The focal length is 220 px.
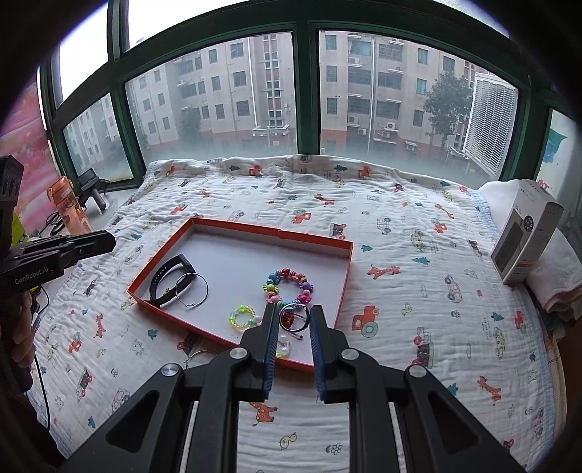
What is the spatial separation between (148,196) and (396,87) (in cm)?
71.0

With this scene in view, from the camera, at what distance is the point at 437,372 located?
19.5 cm

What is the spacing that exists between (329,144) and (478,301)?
47.8cm

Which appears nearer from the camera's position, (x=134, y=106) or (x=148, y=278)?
(x=148, y=278)

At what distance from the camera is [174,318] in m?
0.24

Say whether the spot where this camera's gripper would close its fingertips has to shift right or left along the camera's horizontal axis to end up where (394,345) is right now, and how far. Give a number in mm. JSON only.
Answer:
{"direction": "right", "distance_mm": 121}

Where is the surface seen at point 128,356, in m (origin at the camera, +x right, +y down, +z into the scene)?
(-0.225, 0.144, 0.222)

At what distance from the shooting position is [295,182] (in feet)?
1.65

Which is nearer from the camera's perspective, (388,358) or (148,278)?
(388,358)

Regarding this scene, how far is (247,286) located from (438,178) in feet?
1.75

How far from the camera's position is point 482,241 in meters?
0.34

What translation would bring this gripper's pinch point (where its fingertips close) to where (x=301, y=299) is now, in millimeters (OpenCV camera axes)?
(10, 24, 148)

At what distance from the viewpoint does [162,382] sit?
0.06 metres

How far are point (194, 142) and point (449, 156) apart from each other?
73.2 cm

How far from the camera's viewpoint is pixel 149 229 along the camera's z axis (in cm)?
43.2

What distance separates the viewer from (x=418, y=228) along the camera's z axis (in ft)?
1.22

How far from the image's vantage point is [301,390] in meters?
0.20

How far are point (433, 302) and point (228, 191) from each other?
47.1 centimetres

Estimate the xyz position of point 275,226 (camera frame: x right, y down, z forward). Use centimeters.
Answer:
(-3.1, -4.6, 40.3)

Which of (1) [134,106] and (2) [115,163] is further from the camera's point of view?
(2) [115,163]

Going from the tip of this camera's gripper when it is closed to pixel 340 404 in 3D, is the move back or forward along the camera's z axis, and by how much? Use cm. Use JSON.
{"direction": "forward", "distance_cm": 5.9}

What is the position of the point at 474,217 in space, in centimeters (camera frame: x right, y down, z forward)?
(42.3, -8.0, 38.6)

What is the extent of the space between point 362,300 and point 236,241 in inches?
8.97

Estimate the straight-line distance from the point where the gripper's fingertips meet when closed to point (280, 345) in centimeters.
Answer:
13.0

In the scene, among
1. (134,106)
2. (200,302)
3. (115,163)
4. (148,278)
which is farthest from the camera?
(115,163)

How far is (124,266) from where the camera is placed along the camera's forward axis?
0.35 meters

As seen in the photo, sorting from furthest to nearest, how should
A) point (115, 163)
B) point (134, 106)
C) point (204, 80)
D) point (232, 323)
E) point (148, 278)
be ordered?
point (115, 163)
point (134, 106)
point (204, 80)
point (148, 278)
point (232, 323)
